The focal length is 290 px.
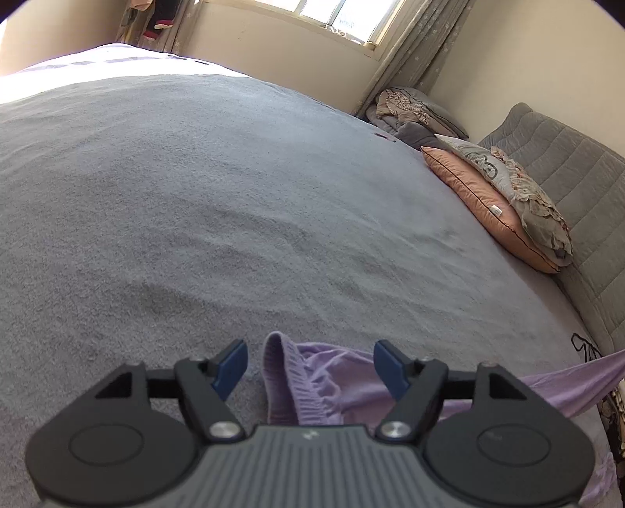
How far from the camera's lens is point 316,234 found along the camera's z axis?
0.326m

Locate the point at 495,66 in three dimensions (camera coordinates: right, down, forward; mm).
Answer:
(1350, -1527, 1393)

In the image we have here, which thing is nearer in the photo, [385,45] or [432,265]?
[432,265]

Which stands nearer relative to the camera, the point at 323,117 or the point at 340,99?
the point at 323,117

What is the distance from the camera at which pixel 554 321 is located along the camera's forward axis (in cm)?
54.4

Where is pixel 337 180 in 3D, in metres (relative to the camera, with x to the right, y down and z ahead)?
(0.047, -0.166, 0.492)

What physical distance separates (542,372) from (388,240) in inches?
13.84

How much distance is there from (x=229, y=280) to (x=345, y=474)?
0.197 metres

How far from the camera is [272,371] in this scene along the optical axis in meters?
0.174

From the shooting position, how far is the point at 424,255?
0.431 meters

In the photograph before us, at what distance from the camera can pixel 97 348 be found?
13.9cm

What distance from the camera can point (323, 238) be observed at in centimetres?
33.0

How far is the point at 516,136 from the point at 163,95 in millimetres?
1624

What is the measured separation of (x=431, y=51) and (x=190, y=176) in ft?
8.043

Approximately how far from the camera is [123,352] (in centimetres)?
14.7

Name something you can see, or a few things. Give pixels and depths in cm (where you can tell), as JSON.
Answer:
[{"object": "lilac garment", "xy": [313, 383]}, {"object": "grey bed cover", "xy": [195, 215], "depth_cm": 26.3}, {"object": "black cord", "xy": [586, 346]}]

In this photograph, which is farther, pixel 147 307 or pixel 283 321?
pixel 283 321

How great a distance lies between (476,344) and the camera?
0.322 m
